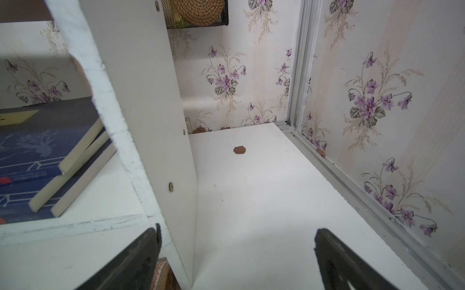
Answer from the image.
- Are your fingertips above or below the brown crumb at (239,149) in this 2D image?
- below
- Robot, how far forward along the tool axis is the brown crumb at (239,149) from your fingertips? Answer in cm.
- 29.1 centimeters
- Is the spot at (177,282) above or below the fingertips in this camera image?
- below
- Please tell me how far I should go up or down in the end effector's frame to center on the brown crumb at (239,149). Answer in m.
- 0.102 meters down
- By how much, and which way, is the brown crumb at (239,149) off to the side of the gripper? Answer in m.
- 0.012 meters to the right
